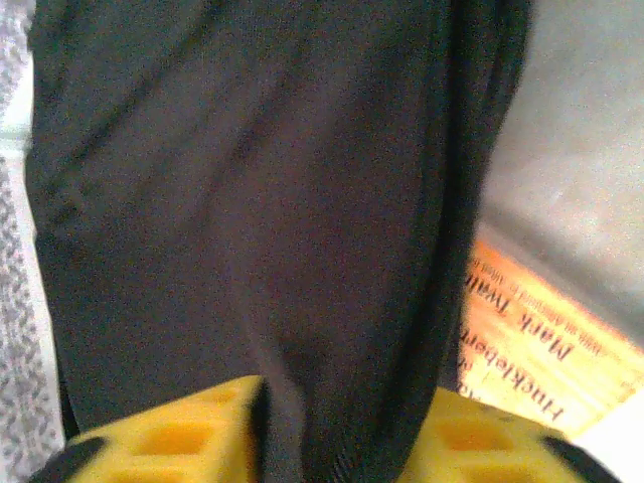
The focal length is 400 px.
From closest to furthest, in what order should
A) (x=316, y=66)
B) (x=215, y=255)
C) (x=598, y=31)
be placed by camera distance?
(x=598, y=31)
(x=316, y=66)
(x=215, y=255)

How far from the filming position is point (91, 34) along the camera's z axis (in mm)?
301

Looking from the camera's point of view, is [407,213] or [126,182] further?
[126,182]

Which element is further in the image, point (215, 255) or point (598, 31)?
point (215, 255)

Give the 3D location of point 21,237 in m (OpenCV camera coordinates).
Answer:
(-0.520, -0.014, 0.677)

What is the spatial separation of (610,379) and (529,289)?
0.045 m

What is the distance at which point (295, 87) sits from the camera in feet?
0.697

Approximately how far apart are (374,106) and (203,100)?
115mm

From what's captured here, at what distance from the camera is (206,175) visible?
0.240m

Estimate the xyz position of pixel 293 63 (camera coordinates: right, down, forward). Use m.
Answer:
(-0.016, -0.098, 0.213)

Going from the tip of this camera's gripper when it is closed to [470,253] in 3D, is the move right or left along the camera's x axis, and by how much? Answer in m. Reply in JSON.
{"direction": "right", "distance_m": 0.067}

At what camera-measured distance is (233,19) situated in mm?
232

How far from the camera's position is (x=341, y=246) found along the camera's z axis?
0.635ft

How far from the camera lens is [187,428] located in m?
0.072

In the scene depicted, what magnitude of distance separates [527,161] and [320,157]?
0.099 metres

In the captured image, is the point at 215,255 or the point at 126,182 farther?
the point at 126,182

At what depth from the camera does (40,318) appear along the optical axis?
674 mm

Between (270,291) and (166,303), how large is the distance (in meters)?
0.086

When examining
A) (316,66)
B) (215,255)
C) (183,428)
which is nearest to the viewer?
(183,428)

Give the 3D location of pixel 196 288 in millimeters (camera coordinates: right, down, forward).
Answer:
(-77, 26, 242)

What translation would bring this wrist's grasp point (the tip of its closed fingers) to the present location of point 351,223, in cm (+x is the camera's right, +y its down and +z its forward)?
(1.4, -4.6, 10.0)

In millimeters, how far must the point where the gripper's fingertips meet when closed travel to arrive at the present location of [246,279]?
132

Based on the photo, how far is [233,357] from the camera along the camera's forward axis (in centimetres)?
22.6

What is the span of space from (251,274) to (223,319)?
1.39 inches

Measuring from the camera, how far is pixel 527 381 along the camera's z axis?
0.575 ft

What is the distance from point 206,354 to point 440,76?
19.5 centimetres

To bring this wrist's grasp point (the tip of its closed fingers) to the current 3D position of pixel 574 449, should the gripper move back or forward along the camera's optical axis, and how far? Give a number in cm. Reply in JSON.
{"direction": "back", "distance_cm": 3.3}
